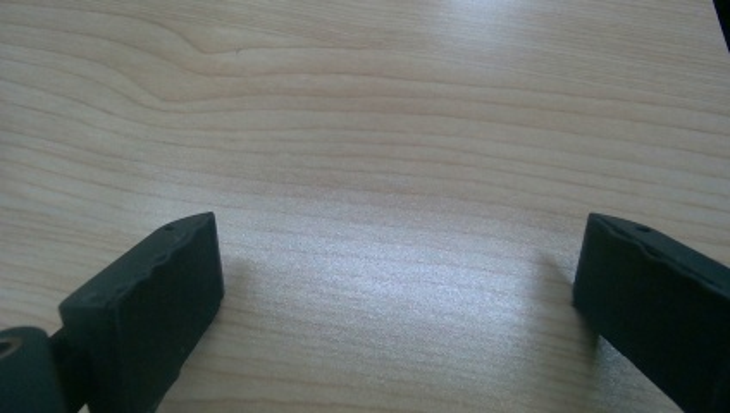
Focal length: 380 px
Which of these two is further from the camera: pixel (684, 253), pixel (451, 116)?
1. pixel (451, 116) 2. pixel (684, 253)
1.
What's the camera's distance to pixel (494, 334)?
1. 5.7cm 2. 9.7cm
2.
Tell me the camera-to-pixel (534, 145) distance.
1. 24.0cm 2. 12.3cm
2.
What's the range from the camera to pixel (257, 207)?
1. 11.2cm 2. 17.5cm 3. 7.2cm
1.
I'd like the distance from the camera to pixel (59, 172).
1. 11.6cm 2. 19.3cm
1.
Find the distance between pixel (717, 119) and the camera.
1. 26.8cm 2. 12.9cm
2.
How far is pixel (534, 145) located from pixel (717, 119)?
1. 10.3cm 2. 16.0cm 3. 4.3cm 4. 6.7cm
4.
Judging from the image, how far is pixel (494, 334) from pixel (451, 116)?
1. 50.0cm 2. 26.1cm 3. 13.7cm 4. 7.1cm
4.
